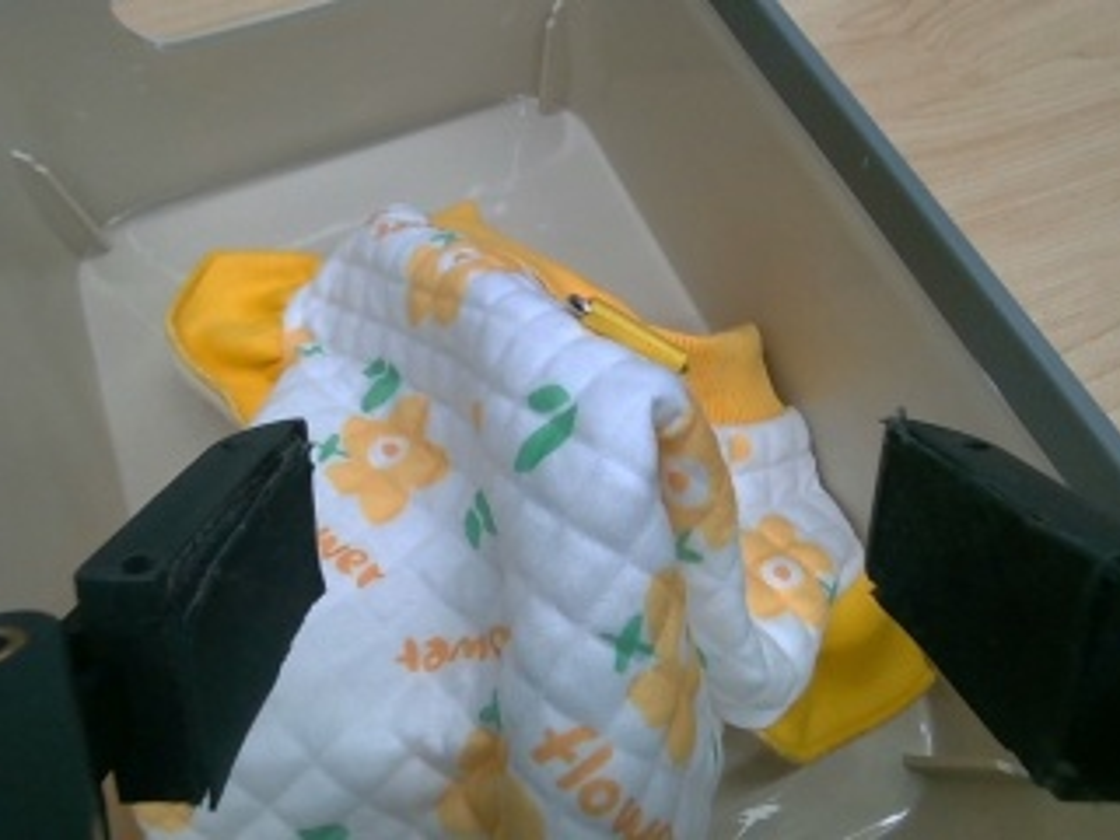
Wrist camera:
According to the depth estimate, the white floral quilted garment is 11.0 centimetres from the camera.
